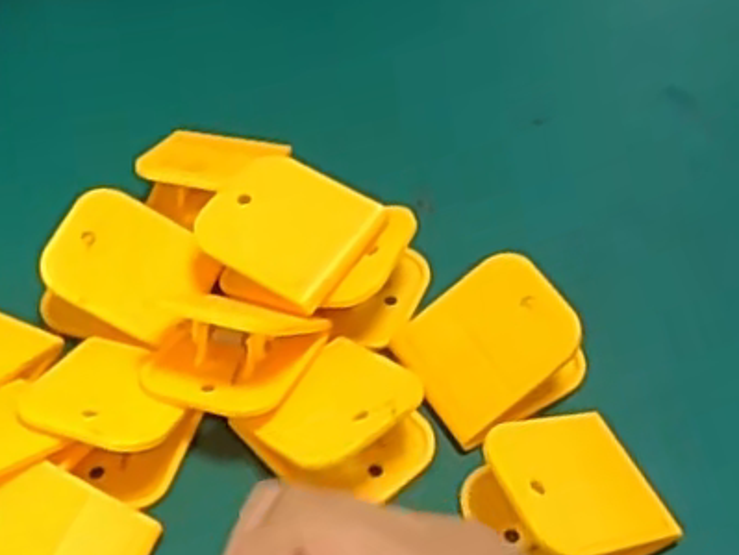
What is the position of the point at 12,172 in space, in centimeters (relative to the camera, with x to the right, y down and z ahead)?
(-17.0, -5.0, 51.5)

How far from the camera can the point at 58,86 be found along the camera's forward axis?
20.43 inches

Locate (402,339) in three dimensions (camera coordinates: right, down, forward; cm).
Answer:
(1.1, 2.1, 36.7)

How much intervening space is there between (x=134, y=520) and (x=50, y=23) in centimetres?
28.7

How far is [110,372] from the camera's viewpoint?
0.350 metres

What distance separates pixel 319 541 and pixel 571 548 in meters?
0.105

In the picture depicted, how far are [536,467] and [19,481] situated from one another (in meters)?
0.149

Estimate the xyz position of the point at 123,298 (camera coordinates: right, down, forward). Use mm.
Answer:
(-83, 7, 367)

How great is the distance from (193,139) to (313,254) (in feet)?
0.263

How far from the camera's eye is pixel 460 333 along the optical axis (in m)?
0.359

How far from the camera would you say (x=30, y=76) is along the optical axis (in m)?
0.515

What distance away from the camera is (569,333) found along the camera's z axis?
0.342 meters

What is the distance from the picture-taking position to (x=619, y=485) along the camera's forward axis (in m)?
0.325

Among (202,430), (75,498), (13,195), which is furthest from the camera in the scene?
(13,195)

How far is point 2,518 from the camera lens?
0.310 meters

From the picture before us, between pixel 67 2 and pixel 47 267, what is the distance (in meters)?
0.206

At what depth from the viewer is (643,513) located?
0.322m

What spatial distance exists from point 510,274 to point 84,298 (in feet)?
0.467

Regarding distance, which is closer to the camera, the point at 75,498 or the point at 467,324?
the point at 75,498

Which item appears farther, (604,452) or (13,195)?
(13,195)

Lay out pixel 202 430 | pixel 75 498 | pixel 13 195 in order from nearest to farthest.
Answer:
pixel 75 498 < pixel 202 430 < pixel 13 195

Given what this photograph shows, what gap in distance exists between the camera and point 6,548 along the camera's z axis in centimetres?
30.6

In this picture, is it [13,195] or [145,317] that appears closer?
[145,317]
